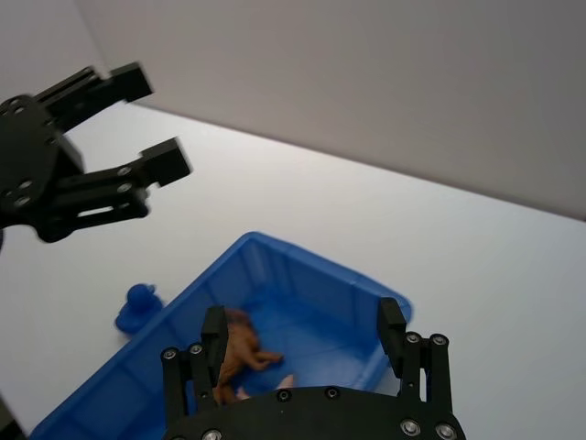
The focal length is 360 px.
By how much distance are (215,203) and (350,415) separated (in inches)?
18.18

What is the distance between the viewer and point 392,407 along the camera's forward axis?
10.6 cm

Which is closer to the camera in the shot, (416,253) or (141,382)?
(141,382)

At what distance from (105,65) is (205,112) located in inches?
13.68

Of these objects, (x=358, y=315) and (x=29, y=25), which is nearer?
(x=358, y=315)

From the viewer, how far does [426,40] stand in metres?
0.40

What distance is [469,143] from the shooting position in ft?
1.46

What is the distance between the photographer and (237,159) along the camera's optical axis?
0.61 meters

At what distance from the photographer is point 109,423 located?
290 millimetres

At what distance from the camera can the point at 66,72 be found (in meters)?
0.81

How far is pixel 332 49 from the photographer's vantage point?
0.48m

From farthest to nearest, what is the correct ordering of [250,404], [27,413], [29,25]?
[29,25]
[27,413]
[250,404]

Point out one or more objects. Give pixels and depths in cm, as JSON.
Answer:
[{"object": "brown doll", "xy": [240, 344], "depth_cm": 31.9}, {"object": "box floor", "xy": [310, 316], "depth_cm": 36.4}]

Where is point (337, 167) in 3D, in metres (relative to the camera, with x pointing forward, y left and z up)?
(0.551, -0.070, 0.081)

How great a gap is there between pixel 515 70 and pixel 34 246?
2.165 feet

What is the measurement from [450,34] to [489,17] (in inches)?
1.53

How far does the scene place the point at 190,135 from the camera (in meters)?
0.70

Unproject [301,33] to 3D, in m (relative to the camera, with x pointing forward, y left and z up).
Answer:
(0.494, -0.014, 0.258)
